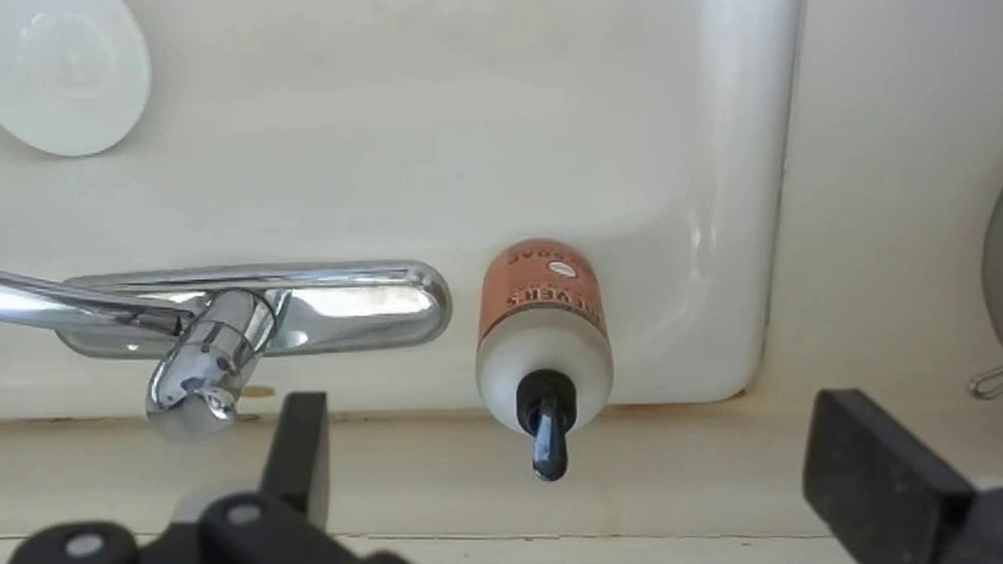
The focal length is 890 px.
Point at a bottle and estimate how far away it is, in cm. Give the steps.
Position in the image: (545, 356)
Edges: (476, 359), (611, 359)
Span in pixels = 611 − 476 = 135 px
Actual span ≈ 6.2 cm
Depth = focal length × actual span ÷ span in pixels = 890 × 6.2 ÷ 135 = 40.9 cm
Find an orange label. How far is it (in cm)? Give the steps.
Position in the image: (539, 274)
Edges: (483, 290), (599, 286)
Span in pixels = √((599 − 483)² + (290 − 286)²) = 116 px
Actual span ≈ 6.0 cm
Depth = focal length × actual span ÷ span in pixels = 890 × 6.0 ÷ 116 = 46.0 cm
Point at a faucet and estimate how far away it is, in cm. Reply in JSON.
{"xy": [216, 317], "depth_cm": 50.4}
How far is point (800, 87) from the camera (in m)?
0.473
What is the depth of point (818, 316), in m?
0.531
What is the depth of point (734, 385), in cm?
55.5
